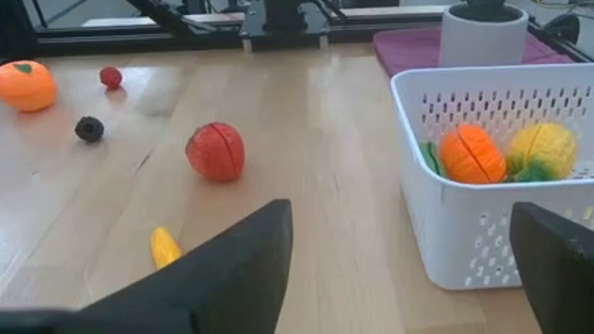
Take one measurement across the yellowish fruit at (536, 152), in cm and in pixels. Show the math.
Real span ≈ 4.9 cm
Edge pixels: (508, 152), (575, 152)
Span in the image = 575 - 508 = 67 px
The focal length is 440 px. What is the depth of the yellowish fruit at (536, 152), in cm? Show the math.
Depth = focal length · real span / span in the image = 440 · 4.9 / 67 = 32.2 cm
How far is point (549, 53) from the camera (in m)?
0.574
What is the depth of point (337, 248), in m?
0.304
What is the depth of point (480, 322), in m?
0.252
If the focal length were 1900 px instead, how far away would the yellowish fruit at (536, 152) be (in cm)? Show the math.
Depth = focal length · real span / span in the image = 1900 · 4.9 / 67 = 139.0 cm
